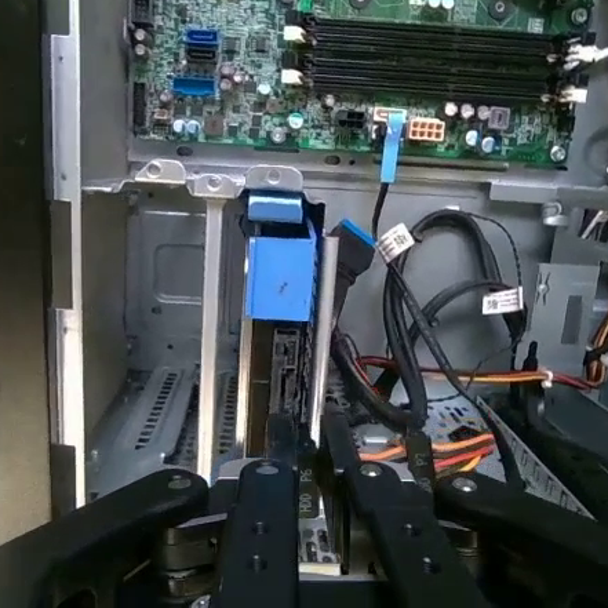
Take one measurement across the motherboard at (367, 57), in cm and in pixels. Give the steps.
Real size ≈ 23.1 cm
Opposite edges: (133, 57), (568, 57)
Apparent size = 568 - 133 = 435 px
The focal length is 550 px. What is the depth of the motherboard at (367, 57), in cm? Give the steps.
Depth = focal length · real size / apparent size = 550 · 23.1 / 435 = 29.2 cm
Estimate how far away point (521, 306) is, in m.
0.294
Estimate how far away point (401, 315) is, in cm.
29.7
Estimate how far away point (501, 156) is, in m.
0.307
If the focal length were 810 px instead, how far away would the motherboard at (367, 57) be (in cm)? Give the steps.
Depth = focal length · real size / apparent size = 810 · 23.1 / 435 = 43.0 cm
